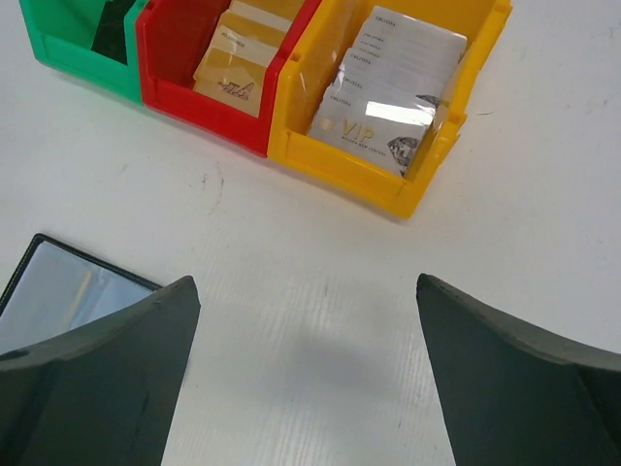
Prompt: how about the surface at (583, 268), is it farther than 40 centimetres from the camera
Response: no

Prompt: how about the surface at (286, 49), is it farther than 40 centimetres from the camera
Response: no

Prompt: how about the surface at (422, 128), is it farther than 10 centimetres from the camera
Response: yes

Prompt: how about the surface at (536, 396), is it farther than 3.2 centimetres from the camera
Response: yes

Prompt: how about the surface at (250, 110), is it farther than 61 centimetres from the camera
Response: no

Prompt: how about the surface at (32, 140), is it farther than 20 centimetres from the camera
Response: yes

